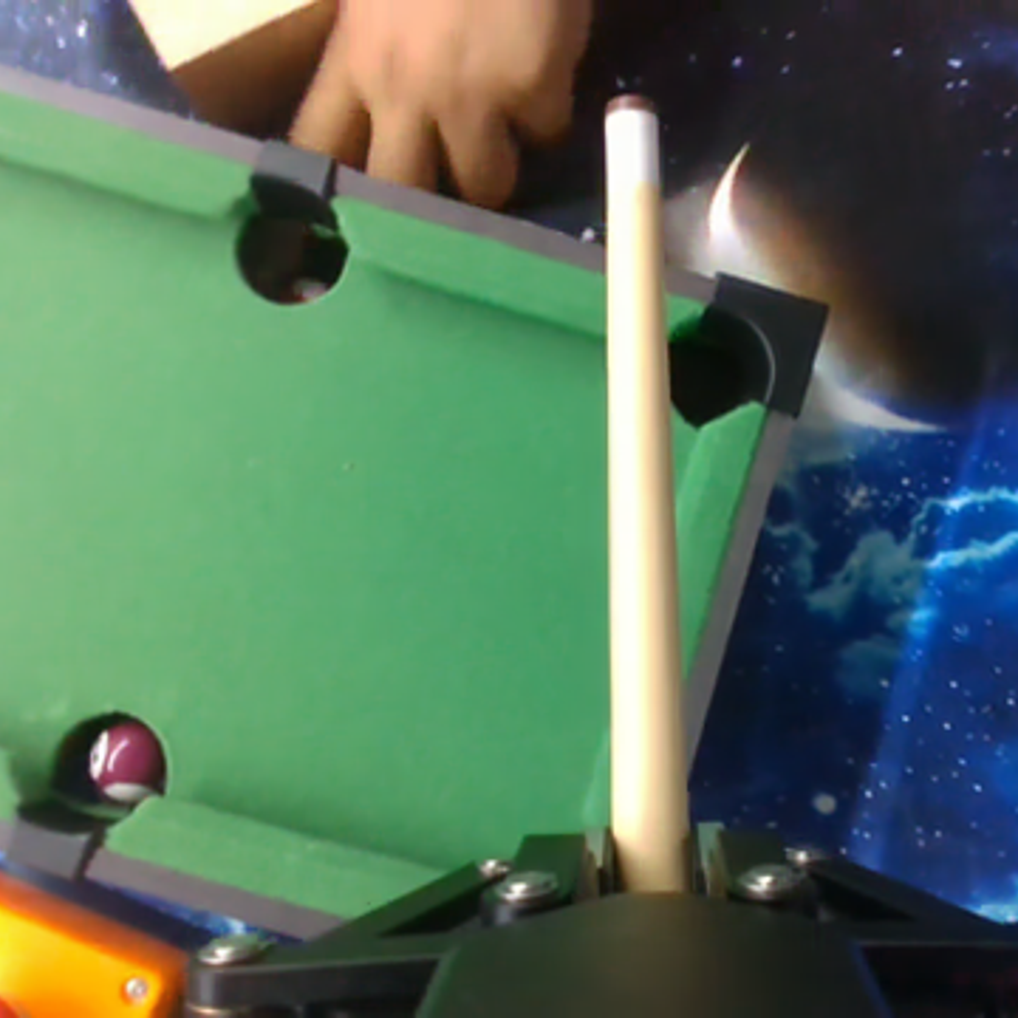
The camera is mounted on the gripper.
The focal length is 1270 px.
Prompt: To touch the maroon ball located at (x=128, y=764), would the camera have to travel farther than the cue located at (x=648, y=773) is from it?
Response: yes

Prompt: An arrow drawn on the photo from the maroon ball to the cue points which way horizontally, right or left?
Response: right

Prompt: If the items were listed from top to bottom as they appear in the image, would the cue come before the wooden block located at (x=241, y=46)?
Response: no

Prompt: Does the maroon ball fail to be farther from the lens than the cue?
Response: no

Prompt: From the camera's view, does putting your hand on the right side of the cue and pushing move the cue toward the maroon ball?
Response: yes

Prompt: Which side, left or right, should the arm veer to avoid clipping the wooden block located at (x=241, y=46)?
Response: right

